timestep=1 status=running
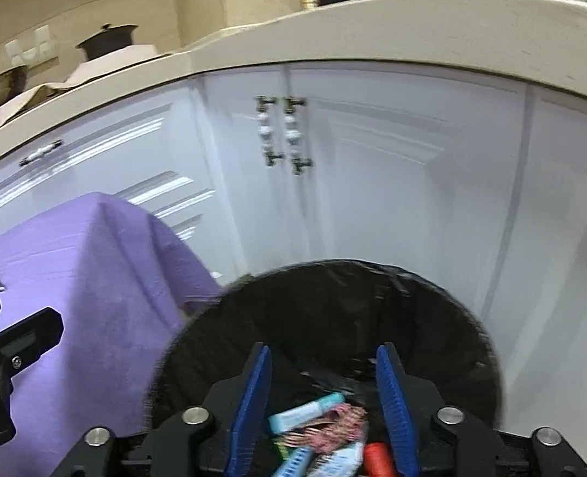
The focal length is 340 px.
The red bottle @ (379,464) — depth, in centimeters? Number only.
24.8
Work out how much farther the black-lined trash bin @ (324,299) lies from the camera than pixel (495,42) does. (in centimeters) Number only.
17.5
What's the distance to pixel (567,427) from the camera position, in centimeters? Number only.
22.2
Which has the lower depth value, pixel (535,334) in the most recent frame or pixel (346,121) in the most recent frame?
pixel (535,334) in the most recent frame
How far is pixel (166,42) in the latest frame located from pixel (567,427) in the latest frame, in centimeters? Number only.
152.8
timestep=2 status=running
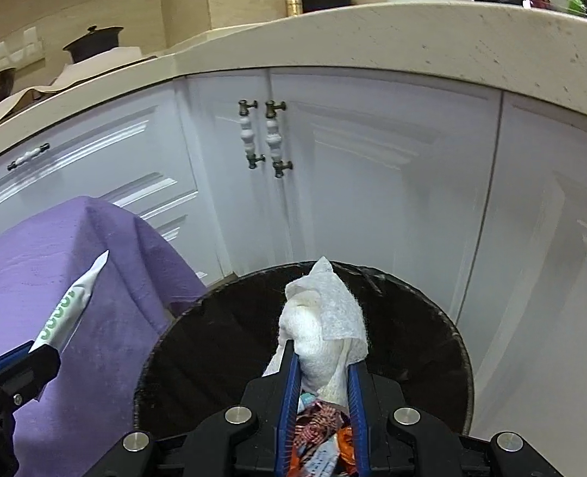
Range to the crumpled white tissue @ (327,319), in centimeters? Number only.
11.0
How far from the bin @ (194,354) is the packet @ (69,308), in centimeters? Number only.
17.4
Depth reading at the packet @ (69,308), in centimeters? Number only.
14.8
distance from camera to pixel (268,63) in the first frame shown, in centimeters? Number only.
45.4
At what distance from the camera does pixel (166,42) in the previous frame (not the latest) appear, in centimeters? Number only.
109.2
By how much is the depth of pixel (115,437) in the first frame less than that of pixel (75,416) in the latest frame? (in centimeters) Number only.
10.2
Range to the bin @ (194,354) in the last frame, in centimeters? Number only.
30.3
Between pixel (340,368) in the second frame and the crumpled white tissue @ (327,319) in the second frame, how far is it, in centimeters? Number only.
1.8
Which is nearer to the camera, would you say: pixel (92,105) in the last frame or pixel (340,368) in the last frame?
pixel (340,368) in the last frame
